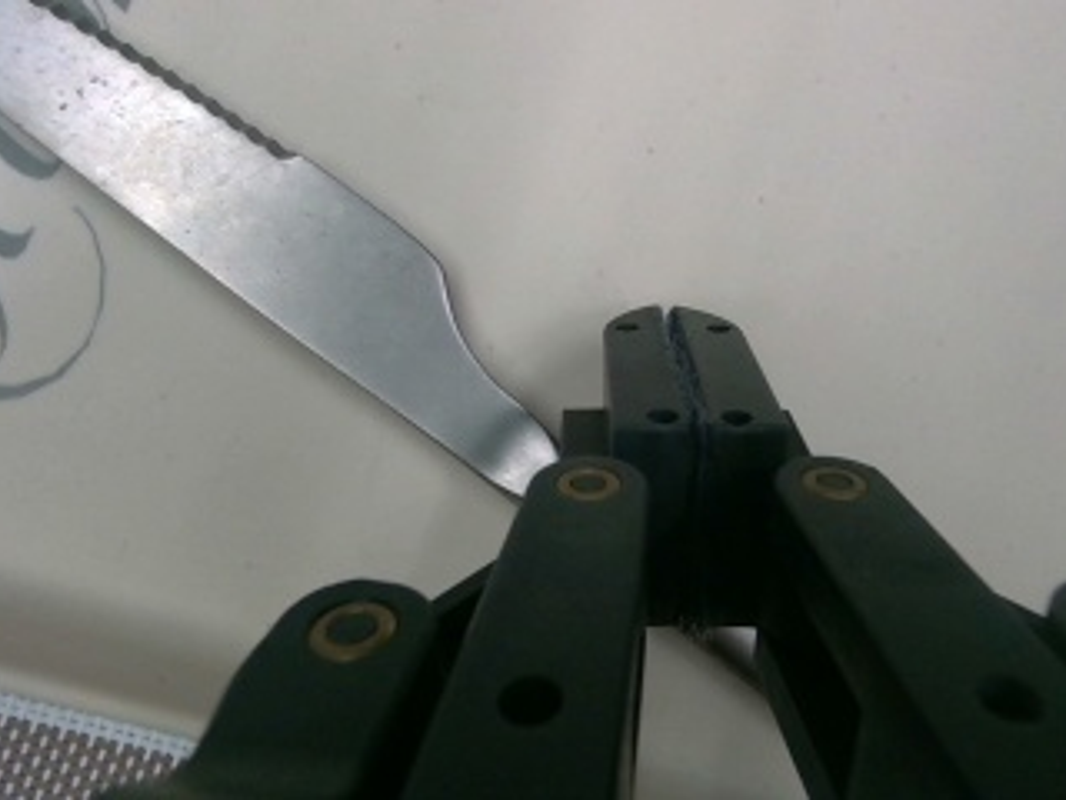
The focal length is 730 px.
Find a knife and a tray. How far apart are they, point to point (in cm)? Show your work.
Knife: at (268, 235), depth: about 10.2 cm
Tray: at (944, 218), depth: about 12.0 cm
Difference across the image: about 10.4 cm
Depth difference = 12.0 - 10.2 = 1.8 cm
Distance = sqrt(difference across the image^2 + depth difference^2) = sqrt(10.4^2 + 1.8^2) = 10.6 cm
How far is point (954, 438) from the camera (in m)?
0.121
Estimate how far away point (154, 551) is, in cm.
9.9
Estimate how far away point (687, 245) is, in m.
0.113
